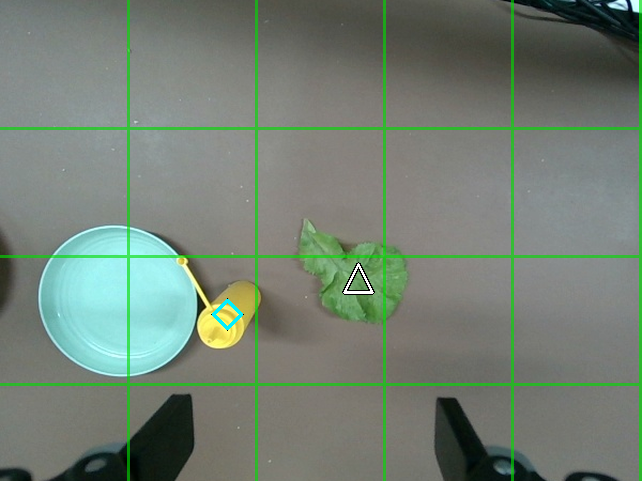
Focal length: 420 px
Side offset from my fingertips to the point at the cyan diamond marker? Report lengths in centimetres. 10.5 left
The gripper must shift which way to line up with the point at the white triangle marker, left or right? right
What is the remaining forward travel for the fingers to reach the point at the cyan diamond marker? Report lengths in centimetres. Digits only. 25.0
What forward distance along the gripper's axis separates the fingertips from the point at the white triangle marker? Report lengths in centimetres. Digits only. 39.9
